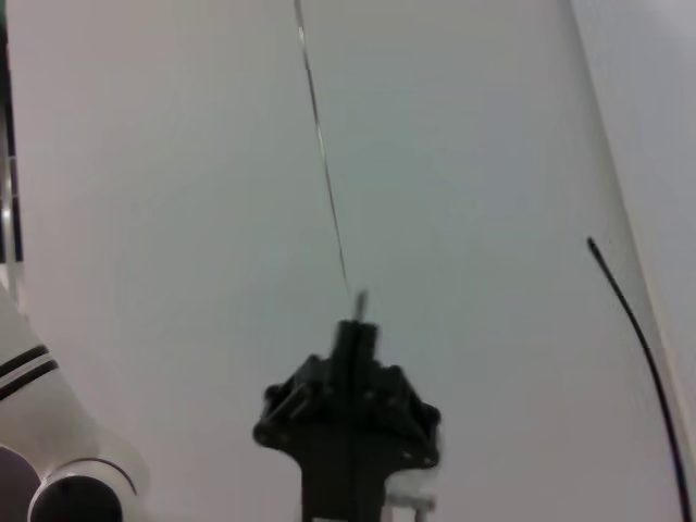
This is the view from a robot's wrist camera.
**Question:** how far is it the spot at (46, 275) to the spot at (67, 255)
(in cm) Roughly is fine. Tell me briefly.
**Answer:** Looks like 4 centimetres.

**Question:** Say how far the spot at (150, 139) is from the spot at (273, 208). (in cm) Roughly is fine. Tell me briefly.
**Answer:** Straight line: 18 centimetres.

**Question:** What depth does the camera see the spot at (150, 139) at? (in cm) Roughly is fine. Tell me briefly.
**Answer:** 85 centimetres, roughly.

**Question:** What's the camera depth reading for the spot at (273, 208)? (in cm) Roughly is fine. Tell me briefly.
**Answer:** Around 84 centimetres.

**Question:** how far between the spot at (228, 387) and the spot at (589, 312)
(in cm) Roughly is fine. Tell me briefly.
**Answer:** Looks like 46 centimetres.

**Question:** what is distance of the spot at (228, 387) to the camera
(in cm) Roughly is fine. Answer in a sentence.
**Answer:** It's 81 centimetres away.

